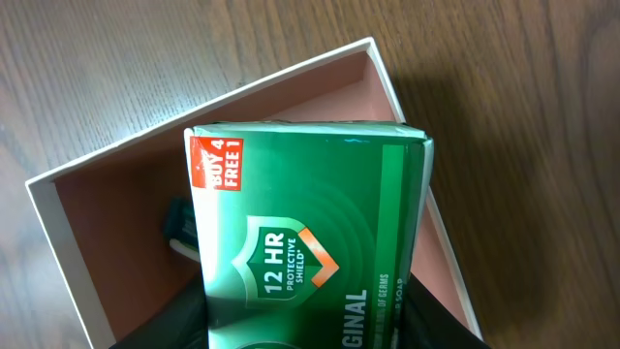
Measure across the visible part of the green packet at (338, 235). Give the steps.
True span ≈ 4.6 cm
Edge pixels: (199, 235), (415, 235)
Span in pixels = 415 − 199 = 216 px
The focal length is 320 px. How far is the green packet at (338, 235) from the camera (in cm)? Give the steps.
Depth = focal length × true span / span in pixels = 320 × 4.6 / 216 = 6.8 cm
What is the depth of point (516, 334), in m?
0.228
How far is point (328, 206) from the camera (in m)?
0.064
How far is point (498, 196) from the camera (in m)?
0.220
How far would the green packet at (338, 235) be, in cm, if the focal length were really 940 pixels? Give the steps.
Depth = focal length × true span / span in pixels = 940 × 4.6 / 216 = 20.0 cm
